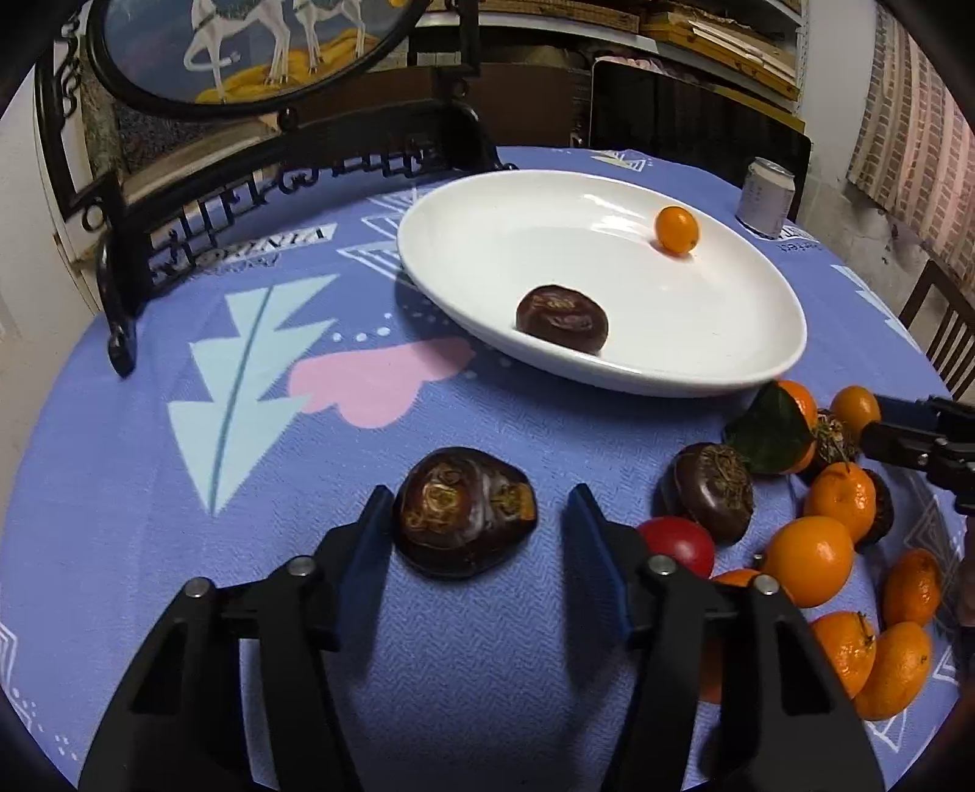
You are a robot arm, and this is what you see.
Operator: To get the red fruit seen at (675, 537) sliding away from the dark purple fruit seen at (465, 510), which side of it do I hit, right or left, camera view?
Robot: Left.
Operator: If the dark purple fruit seen at (465, 510) and the red fruit seen at (675, 537) swapped places, which way would the red fruit seen at (675, 537) have to move across the image, right or left?
Robot: Left.
Operator: For a narrow frame that holds only half the photo, right or left, which half should go in so the part of the white plate seen at (712, 320) is excluded?
Robot: Left.
